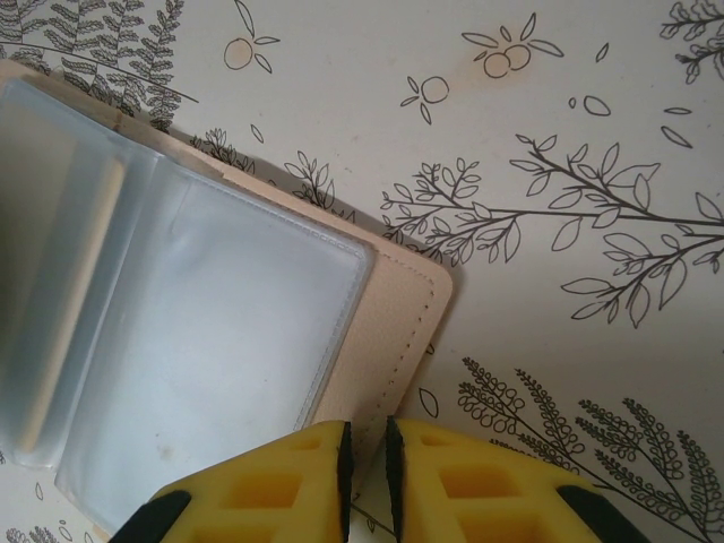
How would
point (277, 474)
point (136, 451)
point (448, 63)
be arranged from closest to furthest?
point (277, 474) < point (448, 63) < point (136, 451)

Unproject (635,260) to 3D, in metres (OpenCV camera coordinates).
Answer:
(0.048, -0.002, 0.078)

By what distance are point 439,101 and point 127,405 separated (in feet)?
0.347

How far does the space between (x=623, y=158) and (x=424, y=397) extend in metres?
0.059

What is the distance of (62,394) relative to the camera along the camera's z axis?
0.121 m

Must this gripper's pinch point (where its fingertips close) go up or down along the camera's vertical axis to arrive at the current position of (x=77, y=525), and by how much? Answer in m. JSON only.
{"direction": "down", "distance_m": 0.041}

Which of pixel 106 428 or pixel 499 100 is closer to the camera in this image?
pixel 499 100

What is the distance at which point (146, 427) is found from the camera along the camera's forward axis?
110mm

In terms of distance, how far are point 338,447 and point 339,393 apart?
0.019 meters

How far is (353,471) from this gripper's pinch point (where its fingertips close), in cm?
0.9

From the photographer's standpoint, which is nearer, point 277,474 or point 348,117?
point 277,474

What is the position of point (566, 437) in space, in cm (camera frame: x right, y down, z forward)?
(3.7, 3.1, 8.2)

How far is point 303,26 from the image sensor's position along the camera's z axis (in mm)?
102

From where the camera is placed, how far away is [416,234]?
0.303 ft

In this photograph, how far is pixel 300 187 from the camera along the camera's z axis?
103 millimetres

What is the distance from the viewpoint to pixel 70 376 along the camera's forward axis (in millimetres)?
120

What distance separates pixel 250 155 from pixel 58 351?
2.97 inches

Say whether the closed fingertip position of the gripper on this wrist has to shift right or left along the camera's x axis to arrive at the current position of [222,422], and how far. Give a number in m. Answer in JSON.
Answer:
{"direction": "left", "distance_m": 0.035}

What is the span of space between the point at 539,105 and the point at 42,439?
0.502 feet

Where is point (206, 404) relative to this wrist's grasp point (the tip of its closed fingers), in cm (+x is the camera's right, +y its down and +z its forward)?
(-3.9, -0.4, 1.1)

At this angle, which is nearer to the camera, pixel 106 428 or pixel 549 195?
pixel 549 195

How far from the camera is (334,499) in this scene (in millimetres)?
66

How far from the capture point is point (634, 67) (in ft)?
0.255

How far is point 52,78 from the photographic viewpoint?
135 millimetres

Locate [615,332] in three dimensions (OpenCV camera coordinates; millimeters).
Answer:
(45, 11, 79)

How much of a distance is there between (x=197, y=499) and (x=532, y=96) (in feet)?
0.290

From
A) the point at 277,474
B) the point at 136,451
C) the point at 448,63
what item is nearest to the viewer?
the point at 277,474
